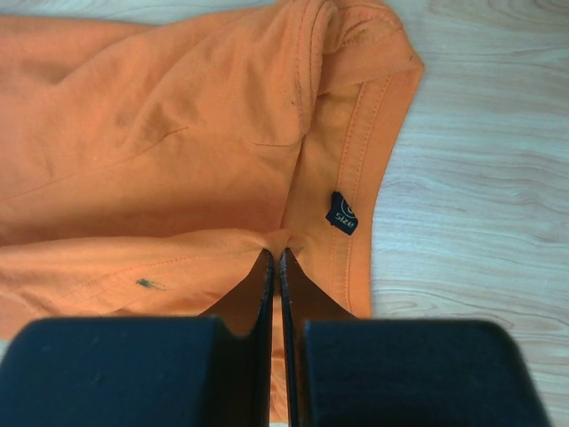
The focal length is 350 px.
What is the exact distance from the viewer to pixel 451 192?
0.172 metres

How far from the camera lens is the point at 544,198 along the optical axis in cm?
16.7

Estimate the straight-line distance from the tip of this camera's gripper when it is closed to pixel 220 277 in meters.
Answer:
0.050

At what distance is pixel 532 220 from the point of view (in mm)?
171

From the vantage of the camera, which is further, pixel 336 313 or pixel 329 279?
pixel 329 279

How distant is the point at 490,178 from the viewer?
0.167 m

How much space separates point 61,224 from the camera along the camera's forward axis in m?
0.198

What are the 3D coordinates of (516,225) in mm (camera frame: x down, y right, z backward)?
(7, 120, -173)

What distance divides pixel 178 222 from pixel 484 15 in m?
0.175

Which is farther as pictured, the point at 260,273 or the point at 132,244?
the point at 132,244

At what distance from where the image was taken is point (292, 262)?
12.4cm

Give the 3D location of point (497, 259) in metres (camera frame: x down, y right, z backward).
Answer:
(0.025, 0.115, -0.180)

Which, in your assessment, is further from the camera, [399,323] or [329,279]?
[329,279]

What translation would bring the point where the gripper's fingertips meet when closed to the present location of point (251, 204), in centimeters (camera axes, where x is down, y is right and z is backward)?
(-2.4, -1.4, -3.0)

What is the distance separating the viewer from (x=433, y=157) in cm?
16.7

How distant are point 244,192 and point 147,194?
52 millimetres

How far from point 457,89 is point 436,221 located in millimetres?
64

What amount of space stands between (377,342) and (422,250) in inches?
6.53

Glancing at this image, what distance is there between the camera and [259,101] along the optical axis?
0.471 feet

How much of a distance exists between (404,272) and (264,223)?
0.268 ft

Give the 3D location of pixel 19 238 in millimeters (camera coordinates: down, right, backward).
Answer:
(16, -157, -204)

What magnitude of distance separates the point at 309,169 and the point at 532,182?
0.357 ft

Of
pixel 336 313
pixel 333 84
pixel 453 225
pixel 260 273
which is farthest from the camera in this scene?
pixel 453 225

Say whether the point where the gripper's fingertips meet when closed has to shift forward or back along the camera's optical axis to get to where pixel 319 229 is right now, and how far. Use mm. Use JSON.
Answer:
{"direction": "forward", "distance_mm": 32}

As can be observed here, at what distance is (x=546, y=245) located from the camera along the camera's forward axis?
0.175 m

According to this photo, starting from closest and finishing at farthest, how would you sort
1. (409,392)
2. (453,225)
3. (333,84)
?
(409,392)
(333,84)
(453,225)

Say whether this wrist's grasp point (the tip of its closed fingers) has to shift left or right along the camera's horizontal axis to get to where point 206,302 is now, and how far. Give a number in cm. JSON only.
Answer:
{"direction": "left", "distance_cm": 4.1}
